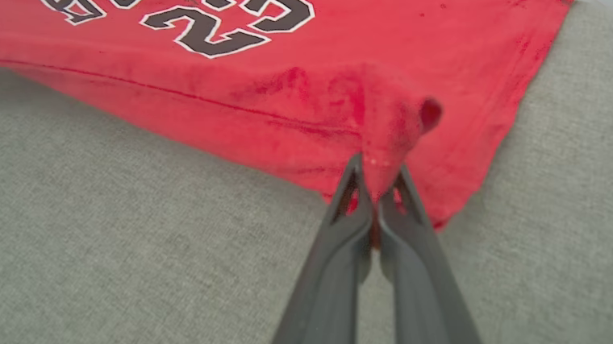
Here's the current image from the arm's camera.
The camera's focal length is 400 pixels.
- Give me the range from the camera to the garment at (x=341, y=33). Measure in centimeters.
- 23.7 cm.
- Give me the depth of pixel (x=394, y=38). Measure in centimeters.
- 23.0 cm.
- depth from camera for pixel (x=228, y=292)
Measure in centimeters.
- 16.7 cm.
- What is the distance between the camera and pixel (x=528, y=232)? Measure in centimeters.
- 15.3 cm.
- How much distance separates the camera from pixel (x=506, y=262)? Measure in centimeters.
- 15.0 cm.
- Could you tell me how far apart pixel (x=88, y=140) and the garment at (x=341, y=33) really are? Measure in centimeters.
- 15.2 cm.
